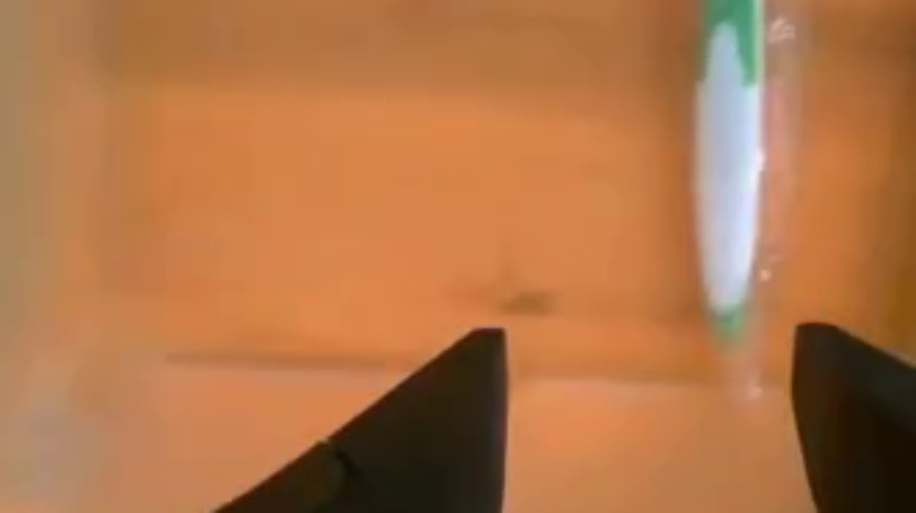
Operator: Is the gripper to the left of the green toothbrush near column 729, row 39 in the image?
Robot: Yes.
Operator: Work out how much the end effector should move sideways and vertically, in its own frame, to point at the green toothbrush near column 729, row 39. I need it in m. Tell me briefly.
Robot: The gripper should go 0.020 m right and 0.022 m up.
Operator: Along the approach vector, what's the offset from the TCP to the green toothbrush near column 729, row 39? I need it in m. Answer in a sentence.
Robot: The remaining forward travel before the fingers are even with the green toothbrush near column 729, row 39 is 0.087 m.
